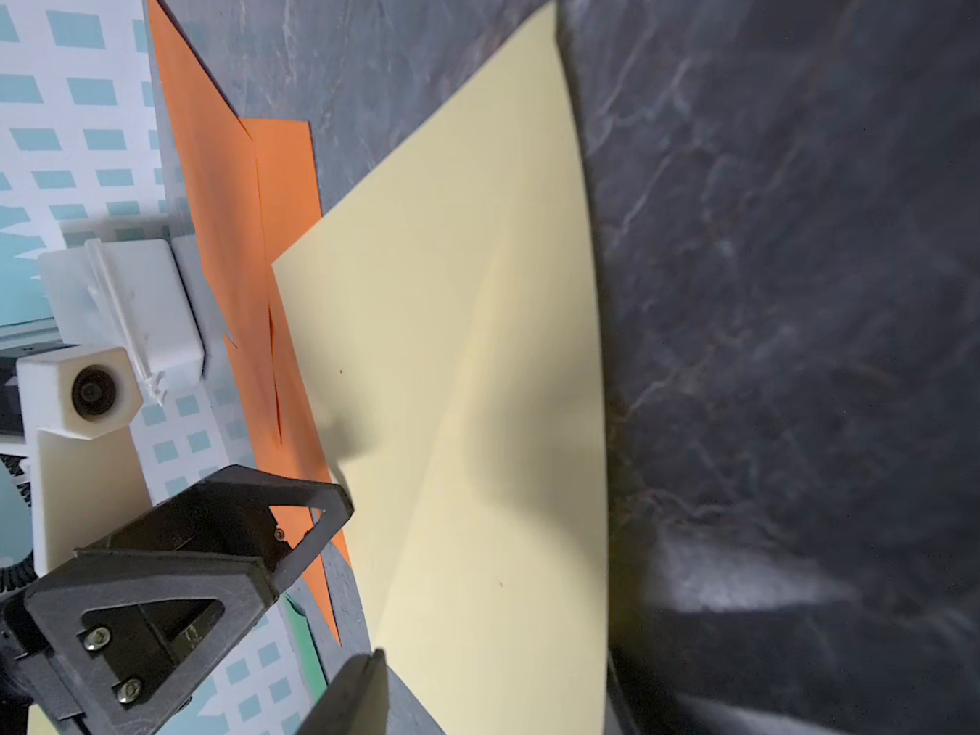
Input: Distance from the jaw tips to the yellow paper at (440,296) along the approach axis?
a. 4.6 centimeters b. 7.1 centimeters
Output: a. 4.6 centimeters
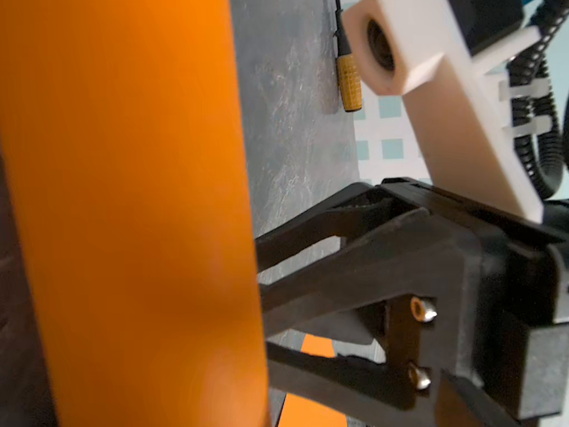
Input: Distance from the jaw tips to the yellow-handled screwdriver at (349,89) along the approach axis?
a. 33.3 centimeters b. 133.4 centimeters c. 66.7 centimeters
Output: a. 33.3 centimeters
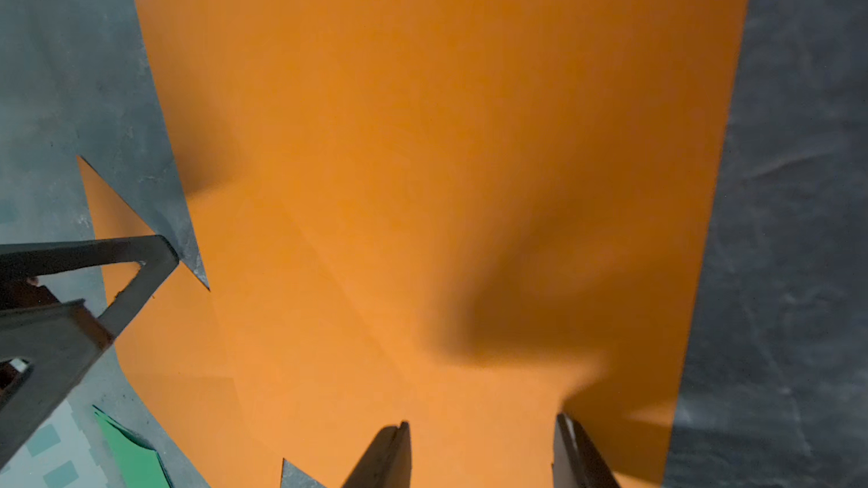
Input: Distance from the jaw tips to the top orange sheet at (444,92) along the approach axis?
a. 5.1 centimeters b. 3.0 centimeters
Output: b. 3.0 centimeters
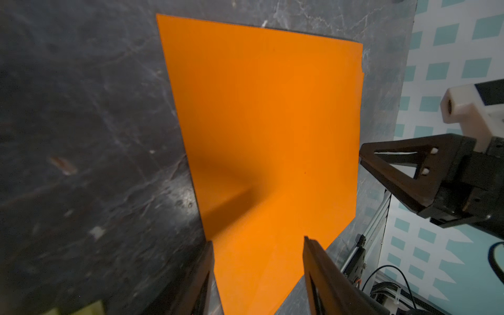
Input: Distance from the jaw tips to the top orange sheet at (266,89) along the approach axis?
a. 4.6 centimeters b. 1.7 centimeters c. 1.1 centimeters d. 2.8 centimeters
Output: a. 4.6 centimeters
